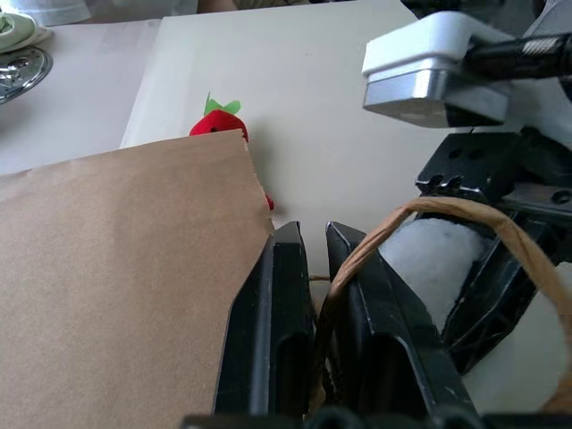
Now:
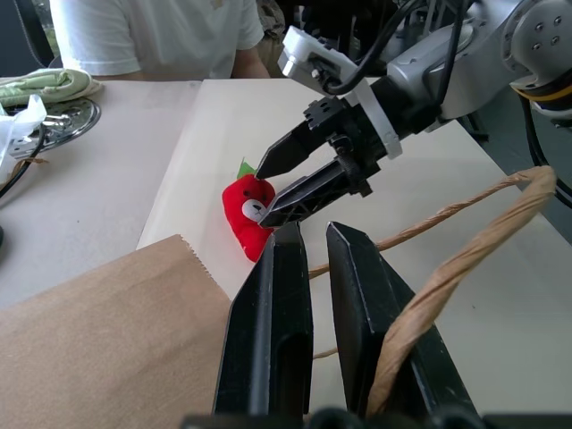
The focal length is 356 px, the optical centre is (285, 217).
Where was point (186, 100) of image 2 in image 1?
[145, 41]
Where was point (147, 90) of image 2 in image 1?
[102, 34]
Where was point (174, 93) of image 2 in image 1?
[132, 34]
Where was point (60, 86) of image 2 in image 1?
[0, 33]
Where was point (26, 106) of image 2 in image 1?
out of view
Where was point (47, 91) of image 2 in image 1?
out of view
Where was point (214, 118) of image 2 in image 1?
[178, 57]
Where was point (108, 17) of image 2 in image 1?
out of view
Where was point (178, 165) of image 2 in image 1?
[142, 110]
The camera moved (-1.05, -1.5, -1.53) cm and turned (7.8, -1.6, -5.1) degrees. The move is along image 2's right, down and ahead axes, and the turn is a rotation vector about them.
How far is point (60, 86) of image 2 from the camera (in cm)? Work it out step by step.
Same point in image 1: (0, 33)
Lens distortion: small
Corrected for the turn = (0, 33) rotated by (-7.8, 1.6, 5.1) degrees = (46, 72)
Disparity in x = 46 - 60 = -14 px
Pixels from centre = 46 - 285 = -239 px
Depth = (focal length * move right - pixels from centre * move ahead) / disparity = (356 * (-1.05) - (-239) * (-1.53)) / (-14) = (-373.8 - 365.67) / (-14) = -739.47 / (-14) = 52.8 cm
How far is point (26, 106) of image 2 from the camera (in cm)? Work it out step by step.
Same point in image 1: out of view, so can't triangulate
Depth by eye ≈ 51.6 cm
